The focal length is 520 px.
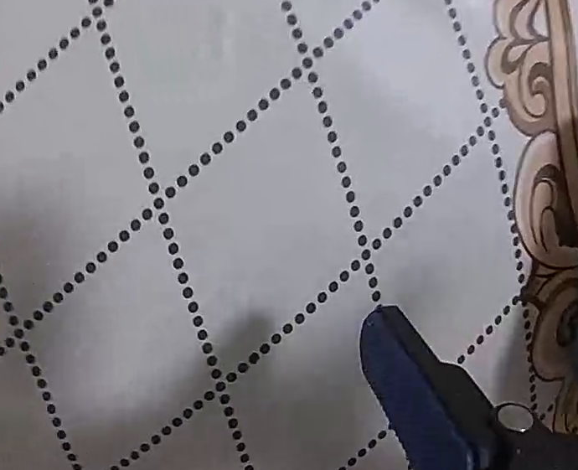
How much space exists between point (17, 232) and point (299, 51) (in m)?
0.106

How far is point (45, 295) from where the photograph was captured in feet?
0.489

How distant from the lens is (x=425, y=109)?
16.4 cm

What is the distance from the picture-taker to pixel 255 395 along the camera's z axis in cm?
16.6

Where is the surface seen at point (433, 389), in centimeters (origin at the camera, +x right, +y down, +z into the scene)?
(2.7, 2.8, 9.0)

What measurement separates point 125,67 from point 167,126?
0.074 feet

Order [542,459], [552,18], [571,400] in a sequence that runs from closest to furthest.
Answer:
1. [542,459]
2. [552,18]
3. [571,400]

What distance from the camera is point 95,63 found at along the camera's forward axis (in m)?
0.142

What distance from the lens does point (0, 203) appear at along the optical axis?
0.143 metres

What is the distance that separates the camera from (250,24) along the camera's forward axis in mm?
150

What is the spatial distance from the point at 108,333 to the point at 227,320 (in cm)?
3.8

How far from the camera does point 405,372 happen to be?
10.0 centimetres

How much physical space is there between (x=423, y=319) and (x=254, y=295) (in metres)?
0.060

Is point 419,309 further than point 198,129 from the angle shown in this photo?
Yes

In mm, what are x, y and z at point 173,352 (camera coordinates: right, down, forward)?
(-35, 38, 159)

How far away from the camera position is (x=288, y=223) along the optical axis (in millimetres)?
160

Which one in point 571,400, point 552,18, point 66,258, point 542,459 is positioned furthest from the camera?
point 571,400

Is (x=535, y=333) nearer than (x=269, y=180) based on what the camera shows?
No

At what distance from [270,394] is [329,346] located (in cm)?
2.5

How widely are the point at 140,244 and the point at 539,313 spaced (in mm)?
151

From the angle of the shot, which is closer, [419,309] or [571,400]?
[419,309]

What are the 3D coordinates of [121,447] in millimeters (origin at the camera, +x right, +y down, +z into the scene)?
(-54, 75, 160)

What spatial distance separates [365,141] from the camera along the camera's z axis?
6.35 inches
